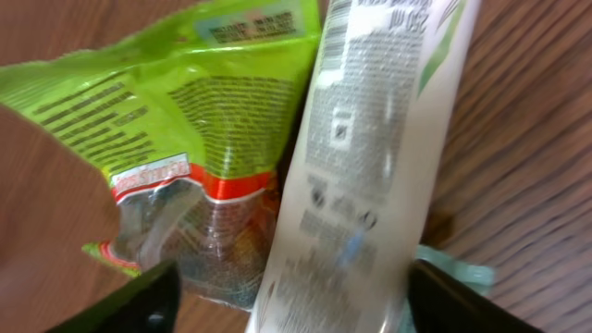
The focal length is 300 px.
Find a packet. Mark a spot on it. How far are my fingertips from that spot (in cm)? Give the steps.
Where the fingertips would meet: pixel (292, 275), depth ≈ 9.5 cm
Packet: pixel (361, 180), depth ≈ 9.9 cm
Forward = object depth - fingertip depth = 9.9 - 9.5 = 0.4 cm
Right of the fingertips ≈ 2.3 cm
Down from the fingertips ≈ -3.0 cm
Total distance = sqrt(forward^2 + right^2 + down^2) = sqrt(0.4^2 + 2.3^2 + (-3.0)^2) = 3.8 cm
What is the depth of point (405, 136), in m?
0.091
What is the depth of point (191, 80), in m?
0.112
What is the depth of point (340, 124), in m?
0.101
